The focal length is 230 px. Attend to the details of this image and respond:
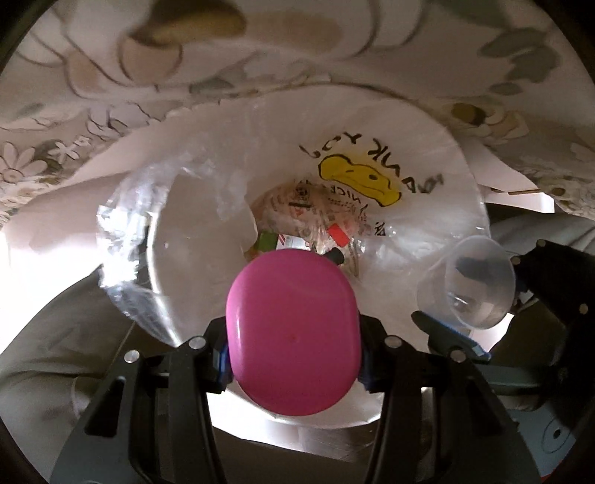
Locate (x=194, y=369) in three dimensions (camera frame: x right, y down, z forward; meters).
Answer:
(-0.033, 0.041, 0.061)

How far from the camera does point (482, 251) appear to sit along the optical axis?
0.117 metres

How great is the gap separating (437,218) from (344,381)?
174 mm

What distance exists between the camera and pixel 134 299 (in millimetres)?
97

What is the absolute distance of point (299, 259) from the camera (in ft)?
0.259

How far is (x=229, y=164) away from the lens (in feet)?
0.453

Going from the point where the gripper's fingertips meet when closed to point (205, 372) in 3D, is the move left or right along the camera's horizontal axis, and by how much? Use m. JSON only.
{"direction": "left", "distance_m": 0.031}

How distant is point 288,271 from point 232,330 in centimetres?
2.9

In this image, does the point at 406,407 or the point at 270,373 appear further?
the point at 270,373

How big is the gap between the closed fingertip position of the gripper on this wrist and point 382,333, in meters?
0.059

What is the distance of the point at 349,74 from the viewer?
98 mm

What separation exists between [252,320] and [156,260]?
0.078m

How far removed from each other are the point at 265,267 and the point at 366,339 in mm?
48

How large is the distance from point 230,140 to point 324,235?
297mm

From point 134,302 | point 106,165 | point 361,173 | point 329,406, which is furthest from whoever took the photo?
point 361,173

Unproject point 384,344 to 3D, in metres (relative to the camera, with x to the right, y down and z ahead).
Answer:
(0.033, 0.037, 0.075)

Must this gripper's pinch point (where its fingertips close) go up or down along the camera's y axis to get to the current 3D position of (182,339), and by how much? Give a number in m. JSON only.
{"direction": "down", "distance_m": 0.025}

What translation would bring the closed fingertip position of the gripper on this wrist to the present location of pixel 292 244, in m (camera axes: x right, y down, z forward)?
(-0.005, -0.035, 0.251)

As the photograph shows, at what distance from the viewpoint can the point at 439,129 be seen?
126 millimetres

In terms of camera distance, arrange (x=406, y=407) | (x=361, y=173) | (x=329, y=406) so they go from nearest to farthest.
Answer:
(x=406, y=407) → (x=329, y=406) → (x=361, y=173)

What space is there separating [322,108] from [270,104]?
0.125ft

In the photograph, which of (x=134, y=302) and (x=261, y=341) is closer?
(x=261, y=341)

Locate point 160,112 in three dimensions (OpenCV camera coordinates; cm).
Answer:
(-8.4, -8.2, 10.6)

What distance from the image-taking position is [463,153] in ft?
0.415

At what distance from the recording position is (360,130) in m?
0.170

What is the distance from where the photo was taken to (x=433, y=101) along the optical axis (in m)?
0.105

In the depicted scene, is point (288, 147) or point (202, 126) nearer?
point (202, 126)
